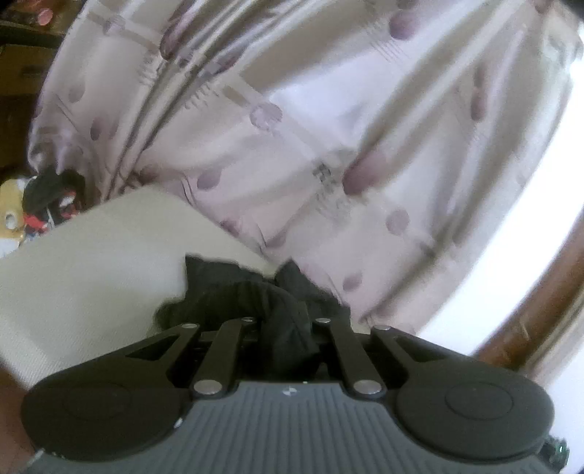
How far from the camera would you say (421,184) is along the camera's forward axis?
2.293 feet

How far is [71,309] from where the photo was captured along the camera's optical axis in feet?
0.847

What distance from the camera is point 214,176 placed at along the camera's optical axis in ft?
2.289

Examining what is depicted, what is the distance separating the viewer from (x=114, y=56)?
0.518 metres

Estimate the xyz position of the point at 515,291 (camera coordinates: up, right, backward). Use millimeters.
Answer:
(-200, 960, -853)

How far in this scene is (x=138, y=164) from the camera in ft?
2.036

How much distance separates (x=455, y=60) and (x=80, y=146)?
115.1cm

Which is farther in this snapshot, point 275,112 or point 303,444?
point 275,112

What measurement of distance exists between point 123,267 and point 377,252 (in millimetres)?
661

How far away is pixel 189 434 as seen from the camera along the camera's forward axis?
4.3cm

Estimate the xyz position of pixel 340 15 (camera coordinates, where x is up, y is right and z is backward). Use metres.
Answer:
(0.577, 0.128, -0.497)

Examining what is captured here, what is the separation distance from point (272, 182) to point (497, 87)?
807mm

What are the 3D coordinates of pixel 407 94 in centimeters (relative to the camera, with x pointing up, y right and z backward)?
(38.0, 29.9, -57.2)

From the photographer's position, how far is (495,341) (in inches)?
36.15

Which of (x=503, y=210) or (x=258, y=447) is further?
(x=503, y=210)

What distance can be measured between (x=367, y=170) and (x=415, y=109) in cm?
21.5

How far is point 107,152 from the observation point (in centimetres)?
59.3

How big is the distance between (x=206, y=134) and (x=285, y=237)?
1.120ft

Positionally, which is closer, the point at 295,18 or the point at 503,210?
the point at 295,18

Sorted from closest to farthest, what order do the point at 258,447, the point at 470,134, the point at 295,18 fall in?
the point at 258,447 → the point at 295,18 → the point at 470,134

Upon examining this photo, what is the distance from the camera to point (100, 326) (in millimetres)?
277

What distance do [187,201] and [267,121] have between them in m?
0.308

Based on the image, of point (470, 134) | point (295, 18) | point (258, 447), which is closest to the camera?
point (258, 447)
